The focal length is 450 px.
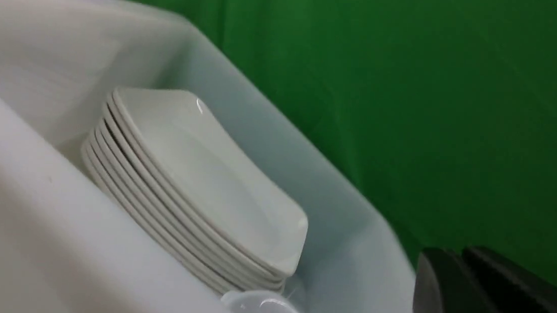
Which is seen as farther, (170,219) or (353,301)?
(353,301)

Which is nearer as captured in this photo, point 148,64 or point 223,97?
point 148,64

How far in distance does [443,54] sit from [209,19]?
32.1 cm

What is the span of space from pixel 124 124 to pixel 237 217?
5.67 inches

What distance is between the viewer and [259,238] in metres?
0.45

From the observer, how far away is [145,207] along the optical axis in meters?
0.38

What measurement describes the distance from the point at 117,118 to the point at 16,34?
0.12 metres

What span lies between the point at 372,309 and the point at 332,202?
0.18m

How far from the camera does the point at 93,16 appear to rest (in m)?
0.34

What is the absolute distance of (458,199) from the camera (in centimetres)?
68.0

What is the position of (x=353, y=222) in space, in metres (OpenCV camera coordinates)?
(0.106, 0.094, 0.639)

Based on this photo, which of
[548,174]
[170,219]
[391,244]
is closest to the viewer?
[170,219]

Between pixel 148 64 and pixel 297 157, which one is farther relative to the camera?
pixel 297 157

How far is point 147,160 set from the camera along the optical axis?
0.37 metres

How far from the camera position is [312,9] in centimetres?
61.8

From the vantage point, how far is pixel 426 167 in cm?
66.9

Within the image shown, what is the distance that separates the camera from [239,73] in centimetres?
60.7

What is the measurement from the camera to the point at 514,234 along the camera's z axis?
2.268 ft

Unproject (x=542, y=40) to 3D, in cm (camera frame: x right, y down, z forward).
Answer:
(34.9, -15.4, 60.6)

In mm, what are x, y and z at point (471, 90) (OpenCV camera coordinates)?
(267, -92, 632)

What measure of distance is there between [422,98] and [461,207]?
0.589ft

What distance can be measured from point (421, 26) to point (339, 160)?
0.21 m

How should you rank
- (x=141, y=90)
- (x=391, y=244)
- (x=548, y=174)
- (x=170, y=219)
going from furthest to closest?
(x=548, y=174) > (x=391, y=244) > (x=141, y=90) > (x=170, y=219)
